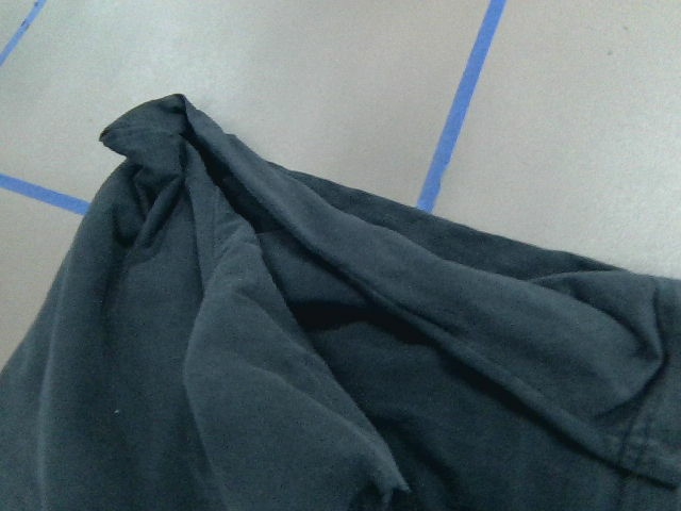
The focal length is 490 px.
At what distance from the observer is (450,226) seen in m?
0.261

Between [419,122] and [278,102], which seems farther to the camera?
[278,102]

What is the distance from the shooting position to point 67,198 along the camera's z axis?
1.105ft

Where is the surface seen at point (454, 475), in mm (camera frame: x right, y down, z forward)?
(50, 97, 216)

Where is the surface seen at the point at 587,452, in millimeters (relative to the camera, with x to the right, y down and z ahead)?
(105, 85, 209)

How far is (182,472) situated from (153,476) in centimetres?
1.4

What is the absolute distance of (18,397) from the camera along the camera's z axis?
0.278 meters

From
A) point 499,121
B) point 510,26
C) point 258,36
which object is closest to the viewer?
point 499,121

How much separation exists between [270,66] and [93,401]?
23.8 centimetres

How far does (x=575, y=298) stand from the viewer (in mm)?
217

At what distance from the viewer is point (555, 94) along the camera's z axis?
0.286 m

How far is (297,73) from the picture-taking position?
0.335 m

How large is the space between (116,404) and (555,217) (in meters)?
0.244

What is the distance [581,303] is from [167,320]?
0.199m

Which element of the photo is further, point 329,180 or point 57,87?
point 57,87

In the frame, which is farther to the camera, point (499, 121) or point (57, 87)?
point (57, 87)

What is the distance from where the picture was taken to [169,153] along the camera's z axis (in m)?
0.267

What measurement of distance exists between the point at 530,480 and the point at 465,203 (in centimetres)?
14.0

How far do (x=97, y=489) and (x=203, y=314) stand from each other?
9.5 centimetres

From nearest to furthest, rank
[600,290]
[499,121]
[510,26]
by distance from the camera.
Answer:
1. [600,290]
2. [499,121]
3. [510,26]

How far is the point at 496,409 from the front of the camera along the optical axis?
0.716 feet

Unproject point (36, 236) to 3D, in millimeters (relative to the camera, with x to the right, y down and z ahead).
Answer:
(-205, -11, 329)

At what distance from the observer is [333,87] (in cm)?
32.3
